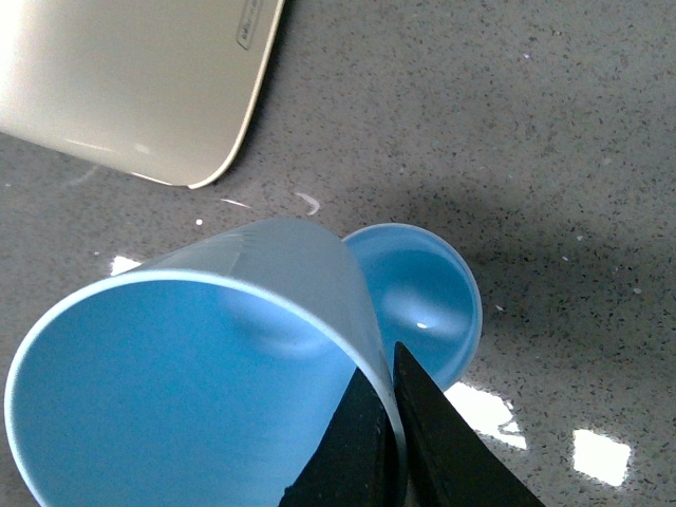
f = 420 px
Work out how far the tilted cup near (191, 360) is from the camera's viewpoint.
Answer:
approximately 14.0 centimetres
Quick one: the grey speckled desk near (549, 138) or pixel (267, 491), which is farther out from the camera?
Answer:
the grey speckled desk near (549, 138)
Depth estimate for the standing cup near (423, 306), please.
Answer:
approximately 21.8 centimetres
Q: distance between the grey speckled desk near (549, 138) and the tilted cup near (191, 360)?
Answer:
approximately 21.8 centimetres
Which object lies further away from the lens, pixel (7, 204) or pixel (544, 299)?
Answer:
pixel (7, 204)
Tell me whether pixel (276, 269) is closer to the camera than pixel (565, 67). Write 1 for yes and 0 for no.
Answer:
1
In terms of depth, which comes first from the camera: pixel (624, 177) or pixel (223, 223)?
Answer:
pixel (624, 177)
